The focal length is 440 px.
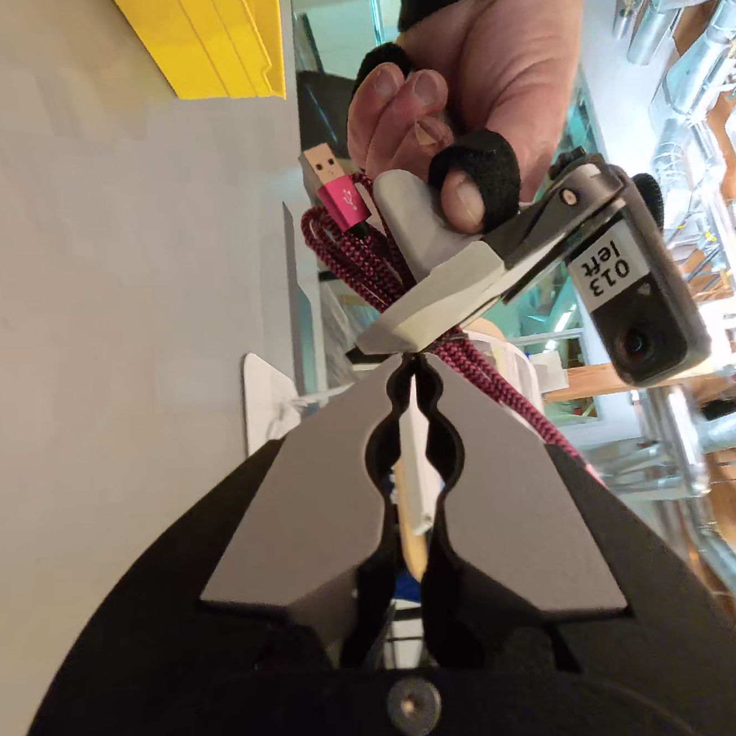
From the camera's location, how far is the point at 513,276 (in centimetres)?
16.9

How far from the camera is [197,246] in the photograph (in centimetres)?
45.8

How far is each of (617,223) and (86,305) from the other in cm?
31.1

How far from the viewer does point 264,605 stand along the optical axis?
63 mm

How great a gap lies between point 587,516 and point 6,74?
0.365 m

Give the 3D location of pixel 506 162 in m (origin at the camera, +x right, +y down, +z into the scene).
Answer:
(0.050, -0.072, 0.160)

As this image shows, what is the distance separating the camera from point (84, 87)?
1.128ft

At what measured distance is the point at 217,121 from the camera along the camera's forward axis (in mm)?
568

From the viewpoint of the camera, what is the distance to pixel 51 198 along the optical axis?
29.2 cm

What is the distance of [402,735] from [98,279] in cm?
33.8

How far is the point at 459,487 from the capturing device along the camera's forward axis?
8.1 cm

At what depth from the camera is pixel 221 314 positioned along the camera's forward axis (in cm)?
48.1

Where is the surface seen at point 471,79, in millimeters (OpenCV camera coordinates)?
(45, -120, 194)

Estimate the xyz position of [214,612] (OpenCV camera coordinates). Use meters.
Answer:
(-0.021, 0.035, 0.063)

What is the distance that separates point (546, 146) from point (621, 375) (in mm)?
116

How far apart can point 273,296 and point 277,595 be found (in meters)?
0.614

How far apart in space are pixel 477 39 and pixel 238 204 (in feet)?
1.464

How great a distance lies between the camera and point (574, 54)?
7.40 inches
